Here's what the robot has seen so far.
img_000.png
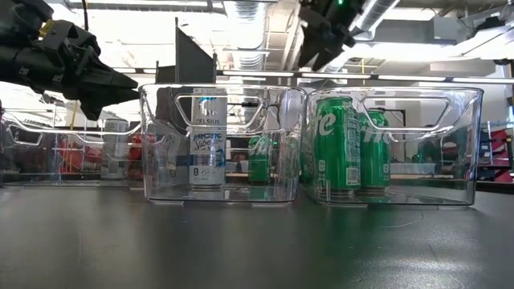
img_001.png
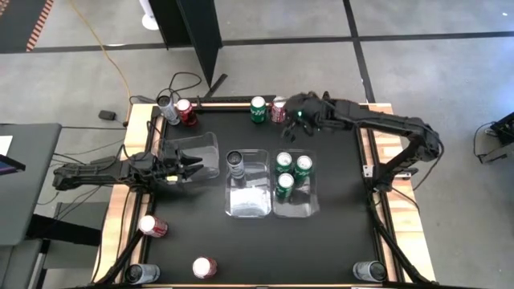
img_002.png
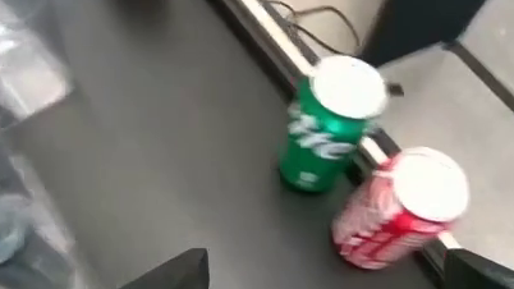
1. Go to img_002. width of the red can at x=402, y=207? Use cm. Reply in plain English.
6.3 centimeters or so.
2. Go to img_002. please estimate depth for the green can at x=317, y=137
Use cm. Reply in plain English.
Close to 30.8 centimeters.
